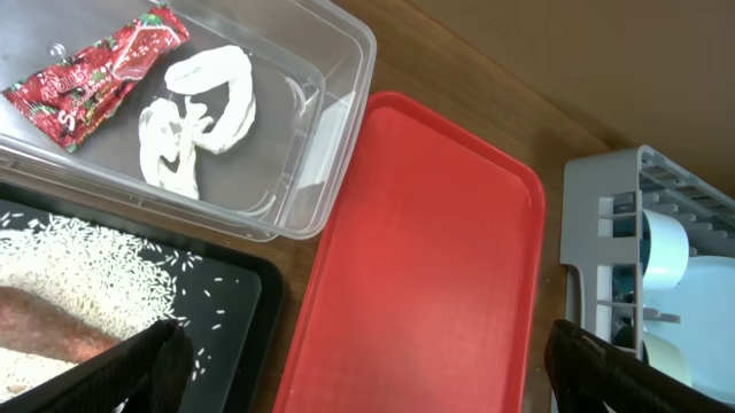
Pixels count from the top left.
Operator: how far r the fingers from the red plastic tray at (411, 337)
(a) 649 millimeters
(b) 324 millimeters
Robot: b
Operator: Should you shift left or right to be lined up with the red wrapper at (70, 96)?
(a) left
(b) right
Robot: a
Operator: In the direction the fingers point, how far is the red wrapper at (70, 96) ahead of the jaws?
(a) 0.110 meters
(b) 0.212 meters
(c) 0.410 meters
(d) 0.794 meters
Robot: b
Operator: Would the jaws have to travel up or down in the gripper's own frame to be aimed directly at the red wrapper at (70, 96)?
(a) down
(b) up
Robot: b
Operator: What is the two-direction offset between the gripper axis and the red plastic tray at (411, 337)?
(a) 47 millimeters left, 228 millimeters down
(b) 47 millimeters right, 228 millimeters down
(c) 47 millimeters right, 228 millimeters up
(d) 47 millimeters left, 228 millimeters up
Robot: b
